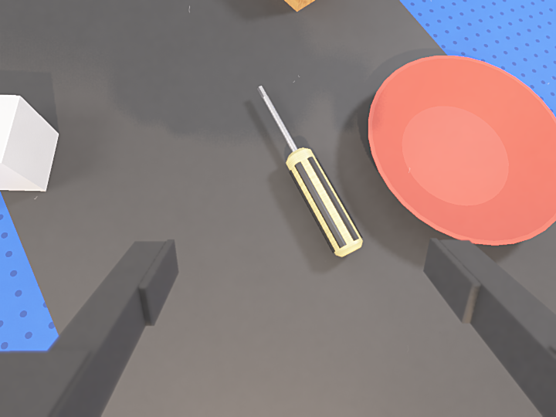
Q1. Are the gripper and the screwdriver aligned to within 1 centimetre?
A1. no

Q2. Operator question: how far should I jog the arm left/right and up/down to center on the plate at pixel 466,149?
A2. 14.4 centimetres to the right, 0.1 centimetres up

Q3. how far in front of the tool tip is the screwdriver, along the approach
A3. 10.8 centimetres

Q4. What two moves in the plane at right angles to the fingers would put the TCP in line with the spot at pixel 534,118?
A4. 19.7 centimetres to the right, 2.4 centimetres up

Q5. How far should the hand move laterally to line up with the spot at pixel 191,330?
A5. 6.1 centimetres to the left

